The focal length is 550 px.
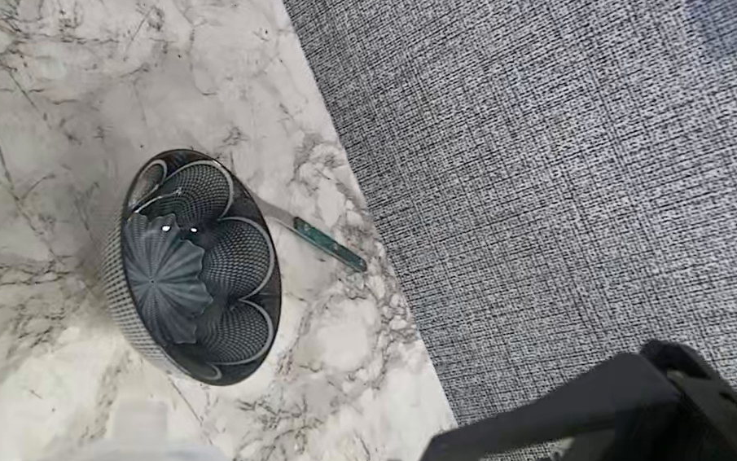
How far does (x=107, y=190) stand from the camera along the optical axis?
283 millimetres

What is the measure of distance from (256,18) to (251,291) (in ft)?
0.95

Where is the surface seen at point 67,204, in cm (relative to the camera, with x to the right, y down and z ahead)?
(-15.5, -1.2, 25.7)

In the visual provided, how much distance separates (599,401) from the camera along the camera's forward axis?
0.626ft

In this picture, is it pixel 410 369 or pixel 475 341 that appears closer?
pixel 410 369

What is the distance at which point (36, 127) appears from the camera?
0.25 metres

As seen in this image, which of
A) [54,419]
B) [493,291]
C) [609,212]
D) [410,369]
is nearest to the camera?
[54,419]

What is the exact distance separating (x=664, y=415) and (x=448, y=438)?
6.2 centimetres

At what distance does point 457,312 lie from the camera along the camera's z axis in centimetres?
68.0

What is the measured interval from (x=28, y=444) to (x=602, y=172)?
0.55 meters

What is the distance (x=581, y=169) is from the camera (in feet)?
1.97

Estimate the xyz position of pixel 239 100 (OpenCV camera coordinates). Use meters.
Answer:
(-0.106, -0.100, 0.431)

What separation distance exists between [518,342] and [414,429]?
0.19 metres

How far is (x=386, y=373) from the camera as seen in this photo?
1.709 feet

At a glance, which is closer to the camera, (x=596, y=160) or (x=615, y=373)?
(x=615, y=373)

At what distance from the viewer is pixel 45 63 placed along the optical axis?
26.3 centimetres

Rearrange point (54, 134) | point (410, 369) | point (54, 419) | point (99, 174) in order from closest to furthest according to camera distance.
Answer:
point (54, 419), point (54, 134), point (99, 174), point (410, 369)

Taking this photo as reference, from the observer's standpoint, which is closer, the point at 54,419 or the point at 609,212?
the point at 54,419

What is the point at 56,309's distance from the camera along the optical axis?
0.24m

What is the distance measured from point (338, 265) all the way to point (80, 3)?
295mm

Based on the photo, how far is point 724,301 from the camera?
0.60 metres

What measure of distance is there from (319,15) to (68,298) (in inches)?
18.71

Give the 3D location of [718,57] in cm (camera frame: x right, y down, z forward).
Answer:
(29.1, -14.4, 54.5)
